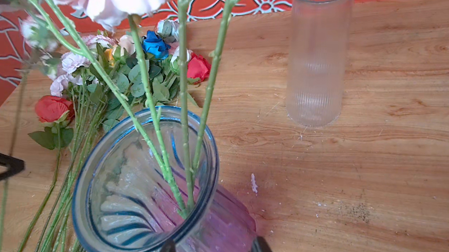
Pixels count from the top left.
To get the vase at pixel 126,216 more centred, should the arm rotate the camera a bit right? No.
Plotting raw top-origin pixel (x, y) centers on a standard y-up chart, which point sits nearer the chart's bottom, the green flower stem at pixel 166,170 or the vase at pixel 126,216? The green flower stem.
